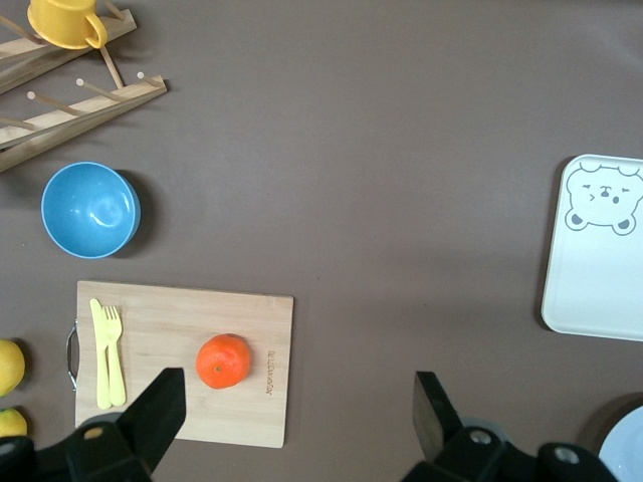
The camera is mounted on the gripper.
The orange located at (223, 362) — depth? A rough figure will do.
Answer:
53 centimeters
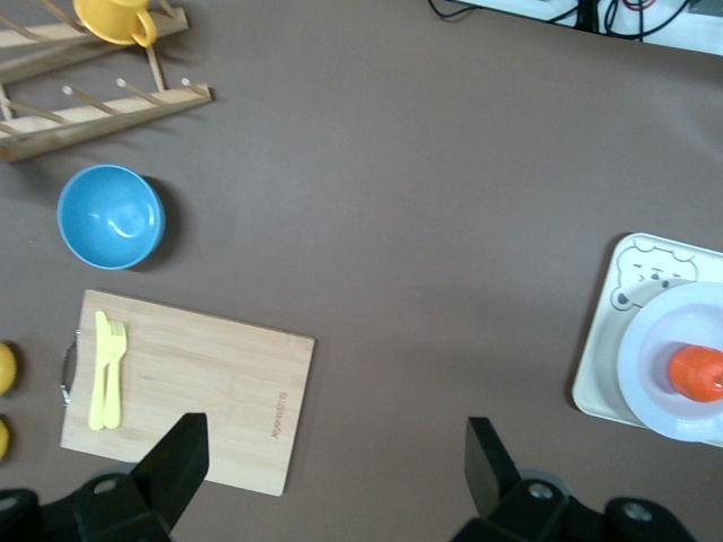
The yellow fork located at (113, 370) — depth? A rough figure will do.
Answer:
61 centimeters
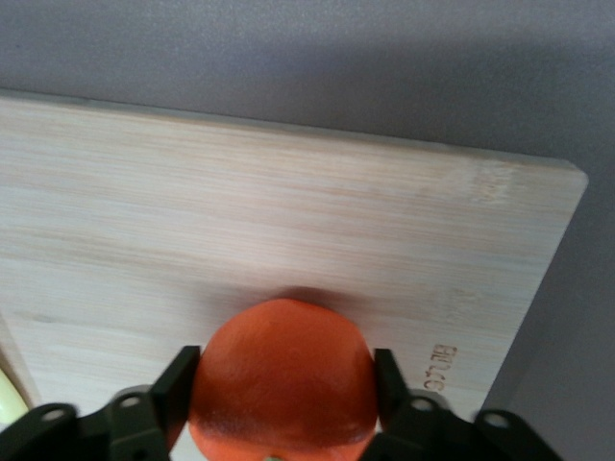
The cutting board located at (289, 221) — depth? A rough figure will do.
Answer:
15 centimeters
